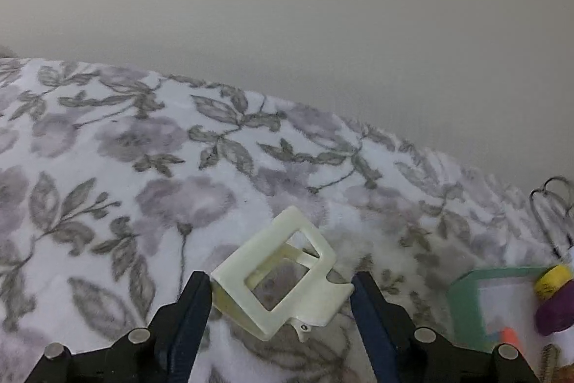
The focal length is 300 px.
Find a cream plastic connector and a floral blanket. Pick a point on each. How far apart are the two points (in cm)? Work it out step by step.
Cream plastic connector: pixel (310, 305), depth ≈ 11.3 cm
Floral blanket: pixel (58, 201), depth ≈ 16.7 cm
Offset in the image plane ≈ 16.9 cm
Depth offset = 16.7 - 11.3 = 5.4 cm
Straight-line distance = √(offset in the image plane² + depth offset²) = √(16.9² + 5.4²) = 17.7 cm
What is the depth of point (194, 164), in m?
0.22
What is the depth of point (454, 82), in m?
0.29
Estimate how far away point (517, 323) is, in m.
0.19
